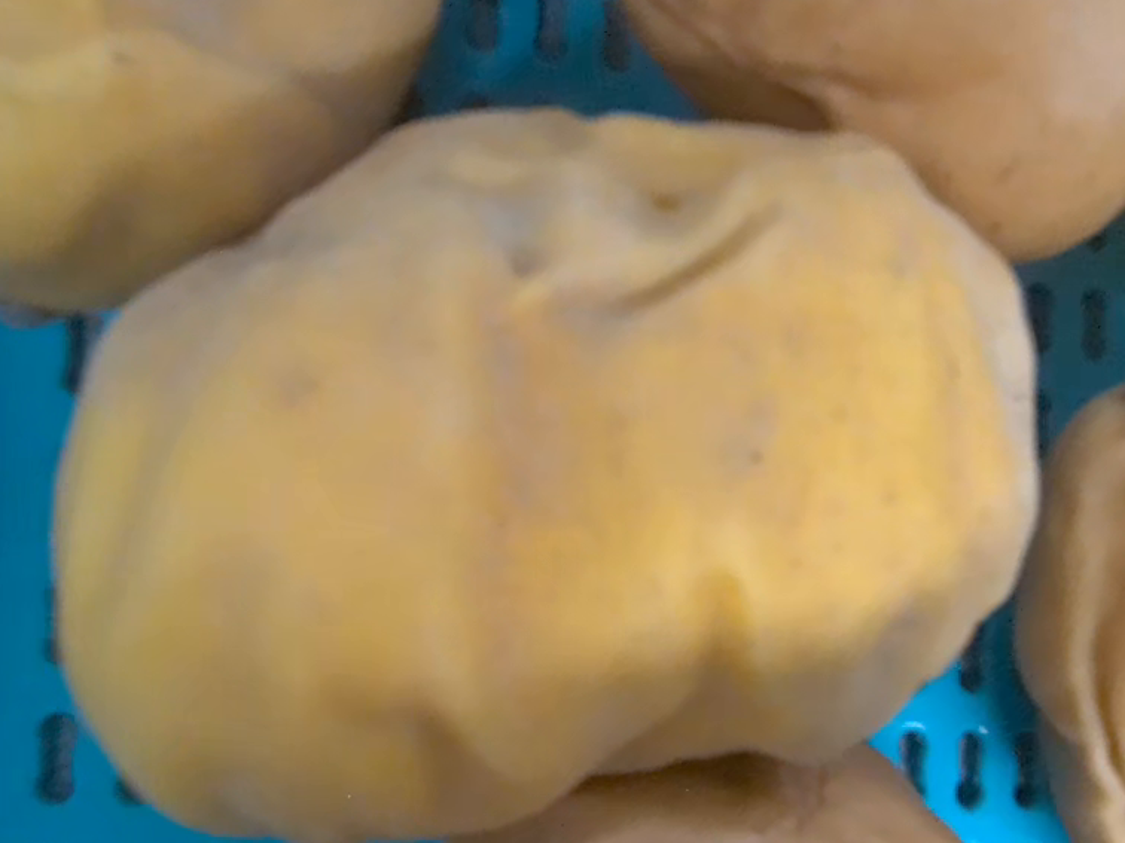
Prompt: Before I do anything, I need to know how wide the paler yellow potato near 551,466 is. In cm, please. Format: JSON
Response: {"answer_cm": 4.8}

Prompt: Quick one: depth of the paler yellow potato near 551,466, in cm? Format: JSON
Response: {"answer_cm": 6.5}

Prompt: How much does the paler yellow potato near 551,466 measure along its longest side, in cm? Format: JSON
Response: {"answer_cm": 7.3}

